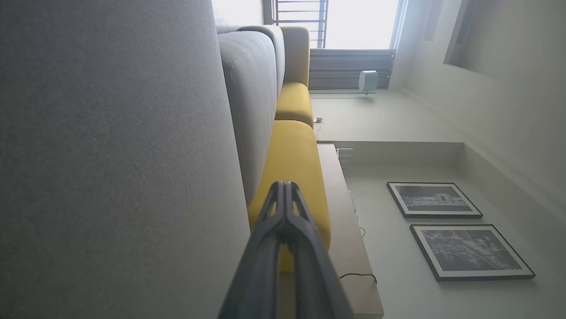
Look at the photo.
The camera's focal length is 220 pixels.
Between the point at (494, 59) and the point at (360, 82), the one more in the foreground is the point at (494, 59).
Relative to the camera, the point at (497, 220) sits at a depth of 5 feet.
Of the point at (353, 15) and the point at (400, 301), the camera is closer to the point at (400, 301).
In camera coordinates, the point at (402, 263) has a depth of 4 feet.
Seen from the camera, the point at (328, 69) lies at a depth of 12 feet.
The segment joining the point at (328, 69) and the point at (353, 15) has a length of 3 feet.
